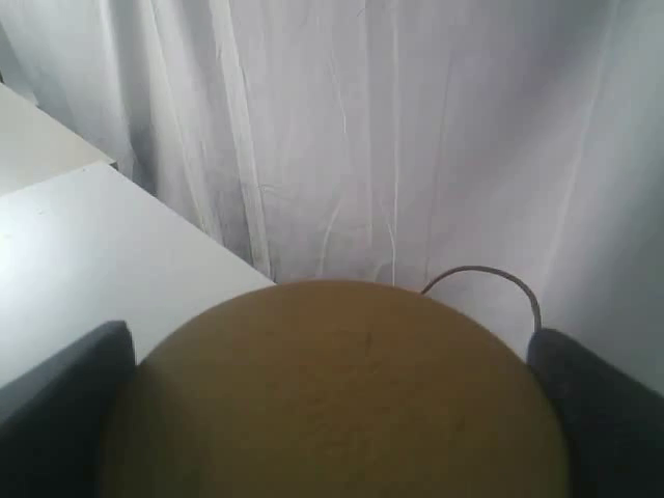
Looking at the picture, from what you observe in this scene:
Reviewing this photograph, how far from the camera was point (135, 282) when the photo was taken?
2.659 feet

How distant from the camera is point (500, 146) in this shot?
513 mm

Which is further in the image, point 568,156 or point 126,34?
point 126,34

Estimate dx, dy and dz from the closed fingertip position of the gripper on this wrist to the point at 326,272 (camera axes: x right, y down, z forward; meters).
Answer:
(-0.007, 0.045, 0.745)

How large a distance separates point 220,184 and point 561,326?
27.63 inches

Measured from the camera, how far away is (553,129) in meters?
0.464

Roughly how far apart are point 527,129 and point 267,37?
1.307 feet

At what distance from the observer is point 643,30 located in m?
0.379

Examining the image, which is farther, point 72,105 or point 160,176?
point 72,105

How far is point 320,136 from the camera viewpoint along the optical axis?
719 millimetres

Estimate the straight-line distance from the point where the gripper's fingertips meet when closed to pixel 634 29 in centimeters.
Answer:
39.1

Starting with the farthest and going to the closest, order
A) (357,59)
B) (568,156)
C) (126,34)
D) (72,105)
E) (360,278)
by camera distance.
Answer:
(72,105) > (126,34) > (360,278) > (357,59) > (568,156)

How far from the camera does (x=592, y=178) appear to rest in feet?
1.489

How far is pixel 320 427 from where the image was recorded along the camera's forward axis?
77 millimetres

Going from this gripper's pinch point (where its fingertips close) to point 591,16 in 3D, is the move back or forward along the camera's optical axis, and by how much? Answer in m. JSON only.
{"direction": "forward", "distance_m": 0.282}

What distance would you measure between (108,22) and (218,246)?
0.595 meters

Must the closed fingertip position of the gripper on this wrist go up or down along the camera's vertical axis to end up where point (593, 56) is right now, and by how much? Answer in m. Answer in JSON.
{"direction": "up", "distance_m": 0.169}

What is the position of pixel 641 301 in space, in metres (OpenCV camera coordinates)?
(0.280, 0.067, 0.465)

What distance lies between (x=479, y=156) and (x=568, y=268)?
0.142 meters

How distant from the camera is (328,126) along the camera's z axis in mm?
695

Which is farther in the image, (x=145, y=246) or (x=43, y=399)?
(x=145, y=246)

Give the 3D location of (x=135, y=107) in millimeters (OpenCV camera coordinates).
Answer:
(-459, -282, 1208)

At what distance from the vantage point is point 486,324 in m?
0.634

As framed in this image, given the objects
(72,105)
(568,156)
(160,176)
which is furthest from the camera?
(72,105)

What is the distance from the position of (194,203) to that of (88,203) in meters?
0.233

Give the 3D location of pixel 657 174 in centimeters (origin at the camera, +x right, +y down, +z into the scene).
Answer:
(26.0, -4.2, 41.0)

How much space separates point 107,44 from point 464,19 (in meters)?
0.950
